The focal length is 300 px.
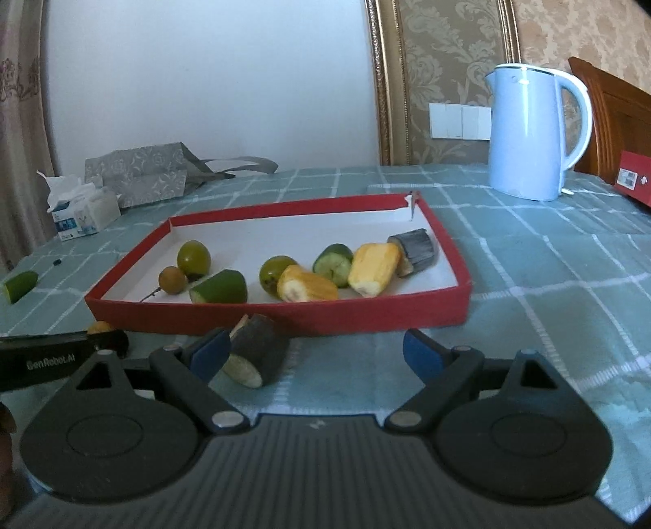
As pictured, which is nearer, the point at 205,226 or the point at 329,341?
the point at 329,341

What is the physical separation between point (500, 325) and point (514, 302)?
0.035 m

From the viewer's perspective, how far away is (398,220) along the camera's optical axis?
0.344 meters

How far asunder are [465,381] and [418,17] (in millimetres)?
796

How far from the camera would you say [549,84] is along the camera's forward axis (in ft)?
1.053

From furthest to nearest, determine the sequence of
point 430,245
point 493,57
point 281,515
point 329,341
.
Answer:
point 493,57 → point 430,245 → point 329,341 → point 281,515

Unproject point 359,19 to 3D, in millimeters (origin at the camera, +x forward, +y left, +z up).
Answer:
(612, -112, 634)

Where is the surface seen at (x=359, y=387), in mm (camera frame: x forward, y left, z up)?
(162, -24, -73)

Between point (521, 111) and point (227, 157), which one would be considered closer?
point (521, 111)

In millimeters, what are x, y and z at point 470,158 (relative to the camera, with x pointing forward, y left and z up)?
(680, -395, 260)

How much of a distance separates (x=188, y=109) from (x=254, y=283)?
2.482 ft

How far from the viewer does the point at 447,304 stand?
7.21 inches

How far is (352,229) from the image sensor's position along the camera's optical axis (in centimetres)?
33.5

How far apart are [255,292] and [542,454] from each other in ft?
0.776

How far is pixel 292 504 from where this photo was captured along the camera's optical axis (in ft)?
0.115

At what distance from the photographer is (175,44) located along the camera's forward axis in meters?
0.667

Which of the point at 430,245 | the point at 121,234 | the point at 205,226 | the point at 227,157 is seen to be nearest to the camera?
the point at 430,245

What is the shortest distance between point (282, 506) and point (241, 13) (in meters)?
0.953

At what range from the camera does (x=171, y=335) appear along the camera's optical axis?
8.36 inches

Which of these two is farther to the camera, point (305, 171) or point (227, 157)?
point (227, 157)

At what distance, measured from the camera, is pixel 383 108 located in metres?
0.641

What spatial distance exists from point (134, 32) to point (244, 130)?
1.833 feet

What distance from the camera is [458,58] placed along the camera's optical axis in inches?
22.30
